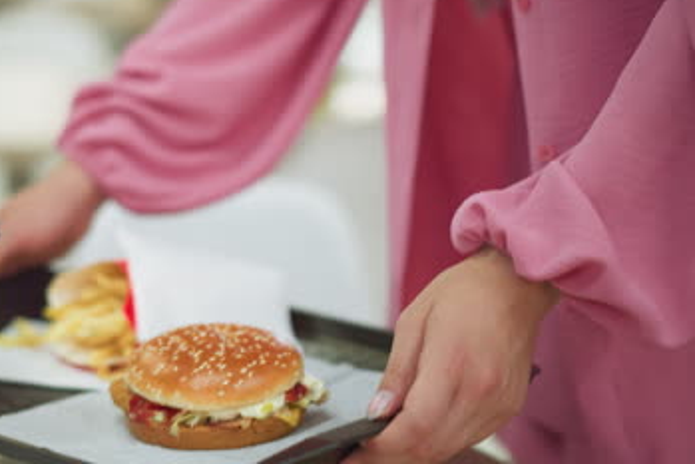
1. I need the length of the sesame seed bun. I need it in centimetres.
~9.5 centimetres
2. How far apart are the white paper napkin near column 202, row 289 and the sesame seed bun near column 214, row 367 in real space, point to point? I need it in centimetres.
~18.2 centimetres
